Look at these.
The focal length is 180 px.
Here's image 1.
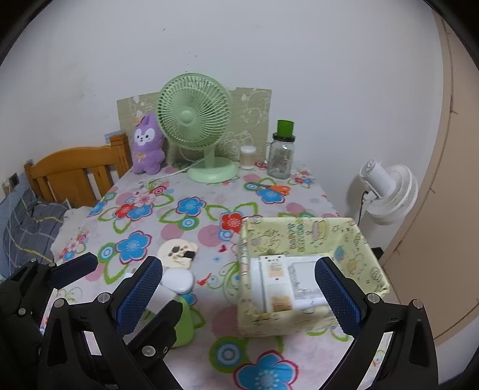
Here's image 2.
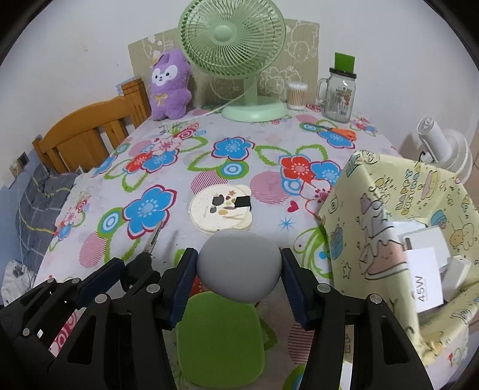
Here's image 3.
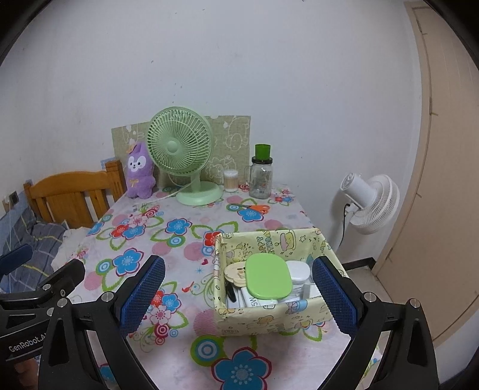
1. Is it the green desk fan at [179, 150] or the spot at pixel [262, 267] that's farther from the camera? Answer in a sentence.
Ranking the green desk fan at [179, 150] and the spot at pixel [262, 267] by depth, the farther comes out as the green desk fan at [179, 150].
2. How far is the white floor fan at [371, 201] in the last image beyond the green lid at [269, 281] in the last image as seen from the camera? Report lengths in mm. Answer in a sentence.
From the viewpoint, the white floor fan at [371, 201] in the last image is farther than the green lid at [269, 281] in the last image by approximately 372 millimeters.
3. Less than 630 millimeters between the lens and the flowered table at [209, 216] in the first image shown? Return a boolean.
True
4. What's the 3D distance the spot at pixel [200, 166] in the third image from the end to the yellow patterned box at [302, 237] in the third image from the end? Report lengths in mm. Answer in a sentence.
Taking depth into account, the spot at pixel [200, 166] in the third image from the end and the yellow patterned box at [302, 237] in the third image from the end are 433 millimeters apart.
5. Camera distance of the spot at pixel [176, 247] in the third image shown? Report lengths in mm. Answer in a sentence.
The distance between the lens and the spot at pixel [176, 247] in the third image shown is 429 millimeters.
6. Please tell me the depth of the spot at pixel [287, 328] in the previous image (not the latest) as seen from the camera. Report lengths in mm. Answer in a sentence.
Looking through the camera, the spot at pixel [287, 328] in the previous image (not the latest) is about 130 millimeters away.
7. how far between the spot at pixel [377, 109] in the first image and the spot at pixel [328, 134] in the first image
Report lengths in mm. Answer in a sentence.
The estimated distance from the spot at pixel [328, 134] in the first image to the spot at pixel [377, 109] in the first image is 294 millimeters.
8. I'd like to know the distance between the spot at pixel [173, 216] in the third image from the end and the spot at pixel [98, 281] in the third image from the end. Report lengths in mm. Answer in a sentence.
Between the spot at pixel [173, 216] in the third image from the end and the spot at pixel [98, 281] in the third image from the end, the distance is 237 millimeters.
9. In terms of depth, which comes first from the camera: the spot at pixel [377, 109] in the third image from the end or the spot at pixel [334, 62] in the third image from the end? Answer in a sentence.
Looking at the spot at pixel [377, 109] in the third image from the end and the spot at pixel [334, 62] in the third image from the end, what sits nearer the lens is the spot at pixel [334, 62] in the third image from the end.
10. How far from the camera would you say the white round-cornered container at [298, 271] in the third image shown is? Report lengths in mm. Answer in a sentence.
As far as I can tell, the white round-cornered container at [298, 271] in the third image shown is 290 millimeters from the camera.
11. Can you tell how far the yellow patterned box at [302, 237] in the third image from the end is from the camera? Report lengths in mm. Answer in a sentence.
The yellow patterned box at [302, 237] in the third image from the end has a depth from the camera of 292 millimeters.
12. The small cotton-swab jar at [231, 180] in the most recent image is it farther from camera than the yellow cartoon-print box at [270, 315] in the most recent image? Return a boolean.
True
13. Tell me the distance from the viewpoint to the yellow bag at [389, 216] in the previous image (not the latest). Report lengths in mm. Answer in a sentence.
The range from the camera to the yellow bag at [389, 216] in the previous image (not the latest) is 80 millimeters.
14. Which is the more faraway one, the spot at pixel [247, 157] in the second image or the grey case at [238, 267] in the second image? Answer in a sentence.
Between the spot at pixel [247, 157] in the second image and the grey case at [238, 267] in the second image, the object deeper in the scene is the spot at pixel [247, 157] in the second image.
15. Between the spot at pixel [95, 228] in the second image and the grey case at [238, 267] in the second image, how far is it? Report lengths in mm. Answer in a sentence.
The distance of the grey case at [238, 267] in the second image from the spot at pixel [95, 228] in the second image is about 248 millimeters.
